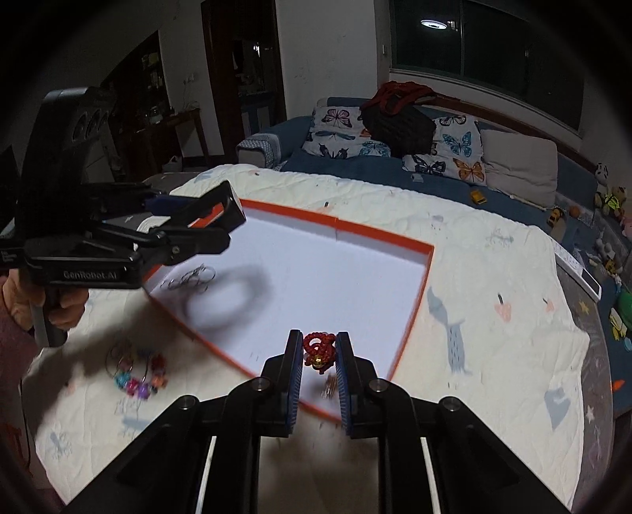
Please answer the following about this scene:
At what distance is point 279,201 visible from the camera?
1.228 feet

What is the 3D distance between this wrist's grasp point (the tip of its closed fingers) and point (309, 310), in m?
0.10

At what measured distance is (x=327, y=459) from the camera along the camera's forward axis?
13.4cm

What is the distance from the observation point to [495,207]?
3.230ft

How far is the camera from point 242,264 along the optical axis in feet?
0.91

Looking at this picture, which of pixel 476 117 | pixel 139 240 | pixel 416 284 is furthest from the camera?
pixel 476 117

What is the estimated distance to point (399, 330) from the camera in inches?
7.93

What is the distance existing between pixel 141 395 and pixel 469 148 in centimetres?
175.0

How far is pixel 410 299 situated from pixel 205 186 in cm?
42.0

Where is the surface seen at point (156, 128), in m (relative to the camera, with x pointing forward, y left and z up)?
(1.689, 1.591, 1.430)

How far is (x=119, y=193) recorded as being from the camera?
134 millimetres

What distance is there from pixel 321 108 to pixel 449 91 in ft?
3.92

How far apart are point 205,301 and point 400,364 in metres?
0.21

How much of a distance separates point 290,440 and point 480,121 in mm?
1884

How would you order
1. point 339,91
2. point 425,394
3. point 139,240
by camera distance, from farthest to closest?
point 339,91 → point 425,394 → point 139,240

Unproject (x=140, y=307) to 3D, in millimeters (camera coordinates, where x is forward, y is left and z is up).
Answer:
(245, 224, -44)

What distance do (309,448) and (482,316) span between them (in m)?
0.20

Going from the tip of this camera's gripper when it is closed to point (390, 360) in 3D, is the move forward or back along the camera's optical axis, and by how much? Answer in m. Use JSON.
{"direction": "forward", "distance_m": 0.054}

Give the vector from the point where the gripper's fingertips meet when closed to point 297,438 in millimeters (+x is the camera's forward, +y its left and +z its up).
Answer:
(18, 16, -84)

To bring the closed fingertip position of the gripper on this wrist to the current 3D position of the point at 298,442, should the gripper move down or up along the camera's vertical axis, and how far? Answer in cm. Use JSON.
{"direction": "down", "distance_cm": 8.7}

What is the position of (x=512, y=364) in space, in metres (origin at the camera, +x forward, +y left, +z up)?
(0.162, -0.185, -0.087)

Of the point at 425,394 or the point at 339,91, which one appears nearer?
the point at 425,394

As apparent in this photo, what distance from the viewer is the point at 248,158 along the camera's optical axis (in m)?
1.25

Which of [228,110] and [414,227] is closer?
[414,227]

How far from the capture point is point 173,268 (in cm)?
28.8

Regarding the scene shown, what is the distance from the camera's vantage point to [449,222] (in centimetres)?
31.5
